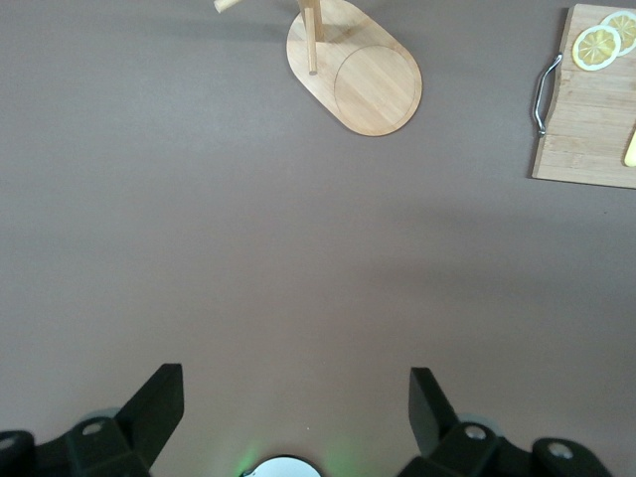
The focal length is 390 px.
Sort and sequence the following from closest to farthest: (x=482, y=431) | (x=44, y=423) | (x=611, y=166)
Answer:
(x=482, y=431)
(x=611, y=166)
(x=44, y=423)

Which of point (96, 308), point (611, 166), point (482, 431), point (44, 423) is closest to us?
point (482, 431)

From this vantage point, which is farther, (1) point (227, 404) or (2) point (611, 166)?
(1) point (227, 404)

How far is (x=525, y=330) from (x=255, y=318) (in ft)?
1.506

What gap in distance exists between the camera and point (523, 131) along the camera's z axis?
22.85 inches

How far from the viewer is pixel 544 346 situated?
2.147 feet

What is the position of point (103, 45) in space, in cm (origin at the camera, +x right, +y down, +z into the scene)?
(-32.8, -29.8, 57.6)

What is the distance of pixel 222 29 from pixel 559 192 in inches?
22.52

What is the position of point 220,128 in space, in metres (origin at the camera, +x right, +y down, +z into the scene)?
(-0.157, -0.177, 0.596)

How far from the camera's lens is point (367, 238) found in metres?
0.626

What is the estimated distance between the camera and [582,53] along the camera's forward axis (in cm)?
53.5

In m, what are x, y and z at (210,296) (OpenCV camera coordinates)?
(-0.189, 0.092, 0.658)

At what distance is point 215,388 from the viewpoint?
69.7cm

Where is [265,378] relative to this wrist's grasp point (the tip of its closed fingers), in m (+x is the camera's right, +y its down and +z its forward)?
(-0.089, 0.180, 0.524)

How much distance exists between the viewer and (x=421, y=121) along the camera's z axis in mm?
583

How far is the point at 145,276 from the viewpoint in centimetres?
65.5

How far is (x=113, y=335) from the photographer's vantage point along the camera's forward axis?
681 millimetres

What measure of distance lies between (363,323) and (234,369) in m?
0.245

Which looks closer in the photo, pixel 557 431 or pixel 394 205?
pixel 394 205

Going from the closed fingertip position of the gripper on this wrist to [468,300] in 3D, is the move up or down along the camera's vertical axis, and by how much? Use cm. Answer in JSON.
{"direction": "down", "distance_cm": 3.4}

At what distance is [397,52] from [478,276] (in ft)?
1.221

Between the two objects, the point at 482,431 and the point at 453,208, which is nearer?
the point at 482,431

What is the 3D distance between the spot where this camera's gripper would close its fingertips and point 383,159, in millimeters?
485

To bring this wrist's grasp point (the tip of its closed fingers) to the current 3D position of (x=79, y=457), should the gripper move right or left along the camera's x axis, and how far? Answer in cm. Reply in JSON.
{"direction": "left", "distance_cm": 4.8}

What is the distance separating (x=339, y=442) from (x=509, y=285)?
41.6cm

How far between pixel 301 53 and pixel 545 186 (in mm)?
424

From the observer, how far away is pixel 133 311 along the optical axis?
66.9cm
